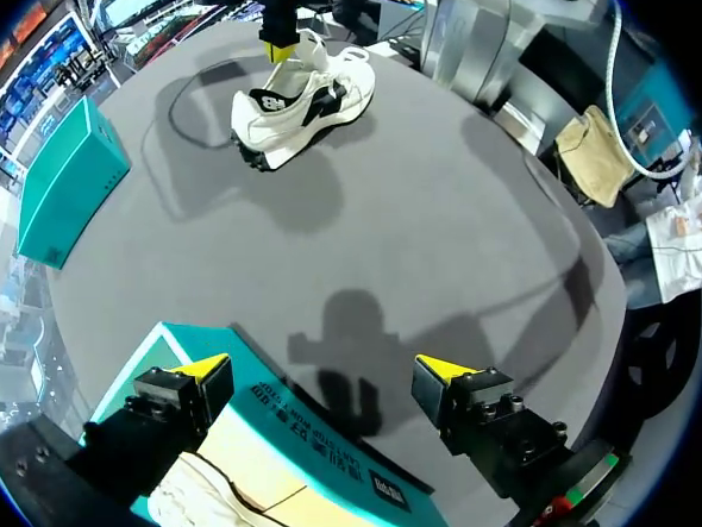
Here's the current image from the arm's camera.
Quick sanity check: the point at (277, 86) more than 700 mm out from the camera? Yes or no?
No.

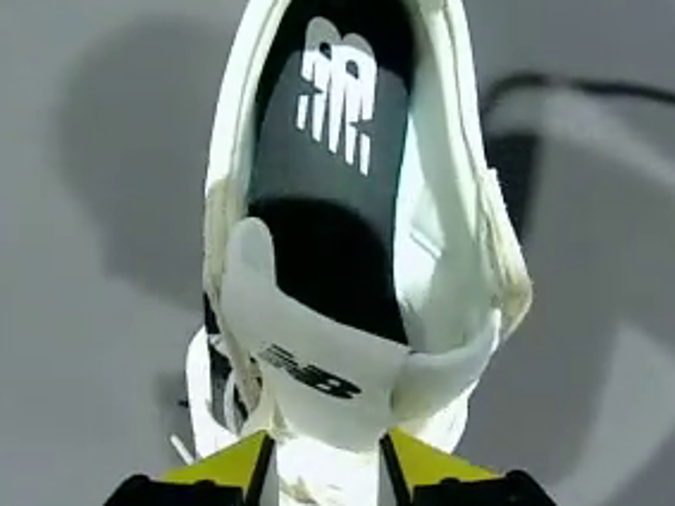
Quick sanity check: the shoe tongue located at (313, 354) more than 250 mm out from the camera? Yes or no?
No.

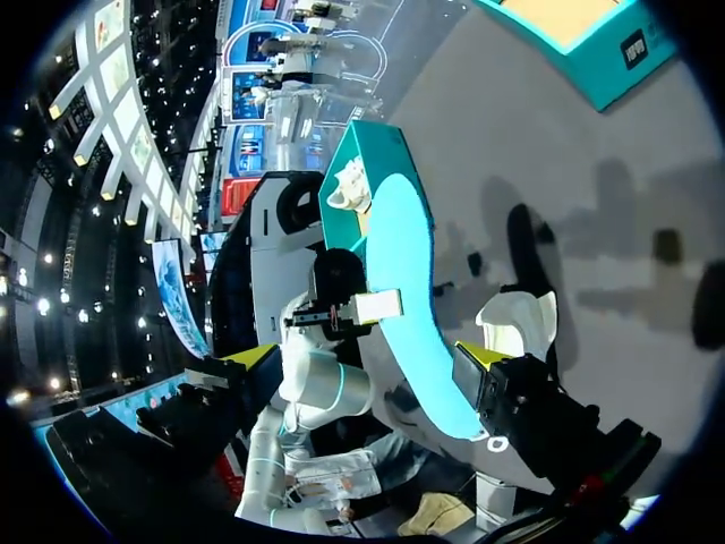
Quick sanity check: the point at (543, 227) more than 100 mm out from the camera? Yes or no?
Yes.

